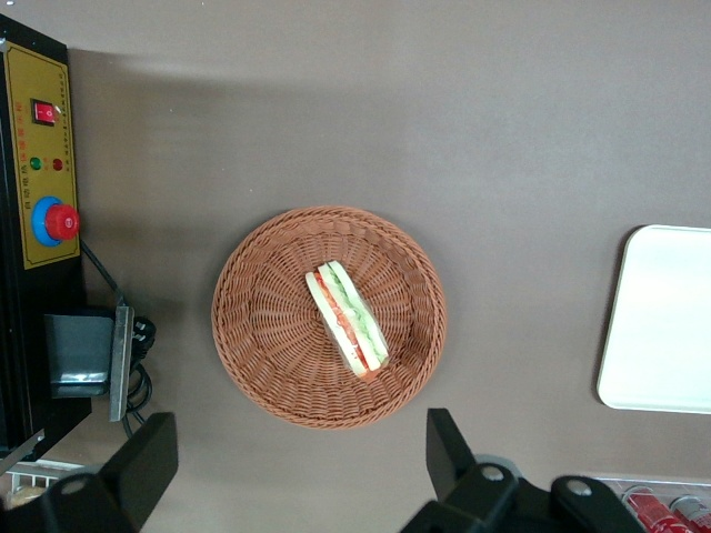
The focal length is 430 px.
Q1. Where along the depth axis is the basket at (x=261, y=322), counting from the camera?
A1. Looks like 58.2 centimeters.

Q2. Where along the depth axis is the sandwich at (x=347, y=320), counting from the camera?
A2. Looks like 49.7 centimeters.

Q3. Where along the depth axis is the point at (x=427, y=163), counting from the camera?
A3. Looks like 55.2 centimeters.

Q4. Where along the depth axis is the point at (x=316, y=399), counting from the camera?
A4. Looks like 58.8 centimeters.

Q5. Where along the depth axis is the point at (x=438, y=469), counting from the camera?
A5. Looks like 13.1 centimeters.

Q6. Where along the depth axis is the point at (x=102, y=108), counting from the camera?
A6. Looks like 53.6 centimeters.

